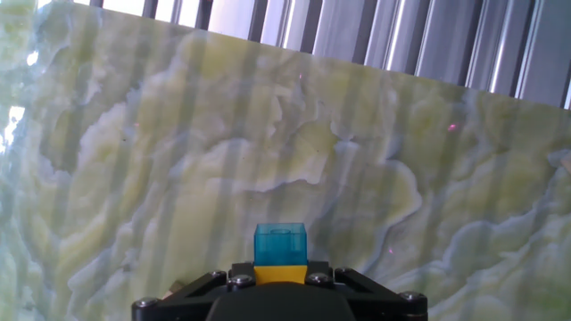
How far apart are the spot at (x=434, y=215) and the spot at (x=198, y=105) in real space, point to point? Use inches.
~7.7 inches.
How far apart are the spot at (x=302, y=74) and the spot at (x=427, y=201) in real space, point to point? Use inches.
~5.3 inches.
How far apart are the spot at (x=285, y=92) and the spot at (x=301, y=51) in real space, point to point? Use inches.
~1.3 inches.
